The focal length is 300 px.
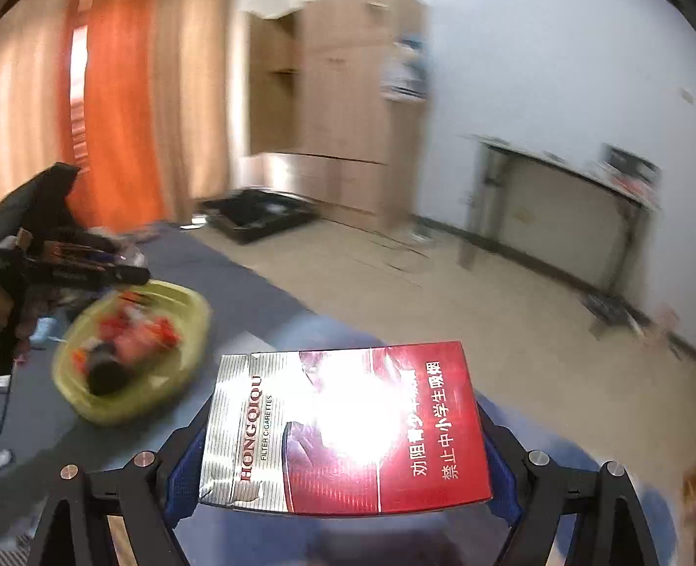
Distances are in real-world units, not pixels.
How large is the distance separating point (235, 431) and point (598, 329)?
68.18 inches

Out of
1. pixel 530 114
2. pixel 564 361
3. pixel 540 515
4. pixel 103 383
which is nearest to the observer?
pixel 540 515

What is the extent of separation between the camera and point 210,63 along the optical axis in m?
1.529

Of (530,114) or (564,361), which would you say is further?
(530,114)

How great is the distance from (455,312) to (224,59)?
2183mm

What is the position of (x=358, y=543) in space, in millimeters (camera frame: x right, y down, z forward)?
(10, 209, 179)

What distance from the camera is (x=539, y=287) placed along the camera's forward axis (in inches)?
58.08

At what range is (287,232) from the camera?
194.1 cm

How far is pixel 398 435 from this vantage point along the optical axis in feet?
0.276

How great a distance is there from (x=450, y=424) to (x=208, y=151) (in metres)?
2.268

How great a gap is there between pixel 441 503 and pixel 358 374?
0.169 feet

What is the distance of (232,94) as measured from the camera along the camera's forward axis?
1768mm

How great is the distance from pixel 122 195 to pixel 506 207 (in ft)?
7.718

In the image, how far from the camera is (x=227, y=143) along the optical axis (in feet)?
6.289

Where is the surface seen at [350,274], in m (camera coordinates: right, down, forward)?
(0.015, -0.043, 1.518)

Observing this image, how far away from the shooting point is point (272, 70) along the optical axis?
1794mm

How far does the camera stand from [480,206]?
5.370 feet

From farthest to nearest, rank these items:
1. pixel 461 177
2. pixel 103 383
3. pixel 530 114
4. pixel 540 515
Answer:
pixel 461 177, pixel 530 114, pixel 103 383, pixel 540 515

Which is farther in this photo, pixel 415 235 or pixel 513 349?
pixel 415 235

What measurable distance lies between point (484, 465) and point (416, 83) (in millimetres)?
2008

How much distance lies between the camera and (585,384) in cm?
89.7

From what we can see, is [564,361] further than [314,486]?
Yes

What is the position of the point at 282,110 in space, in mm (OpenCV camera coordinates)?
(-486, -1316, 2009)
